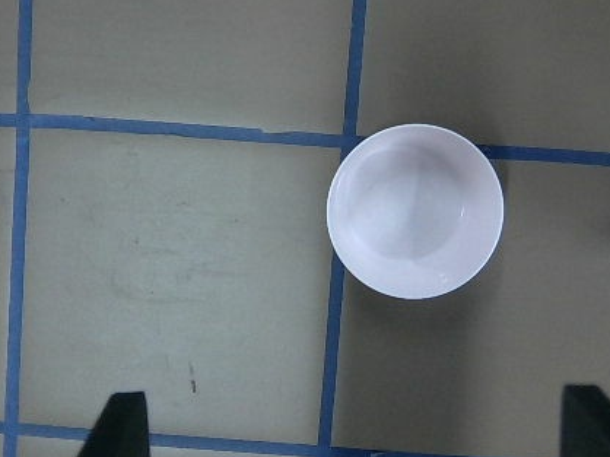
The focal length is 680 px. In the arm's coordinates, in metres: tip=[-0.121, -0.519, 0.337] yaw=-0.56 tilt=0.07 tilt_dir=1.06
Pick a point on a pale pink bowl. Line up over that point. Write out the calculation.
Pale pink bowl: pixel (415, 212)
Going straight down, the gripper lands at: (319, 219)
Error right in the image: about 0.069 m
Error up in the image: about 0.004 m
Image right, in the arm's axes = (cos(yaw), sin(yaw)) = (cos(-0.56), sin(-0.56)) = (0.847, -0.531)
Image up, in the arm's axes = (-sin(yaw), cos(yaw)) = (0.531, 0.847)
Move = error right * image right + error up * image up = 0.069 * (0.847, -0.531) + 0.004 * (0.531, 0.847) = (0.061, -0.033) m
New position = tip + move = (-0.121, -0.519) + (0.061, -0.033) = (-0.060, -0.552) m
Length of the move = sqrt(0.061^2 + (-0.033)^2) = 0.069 m
Already lined up (within 0.02 m)? 0.069 >= 0.02, so no
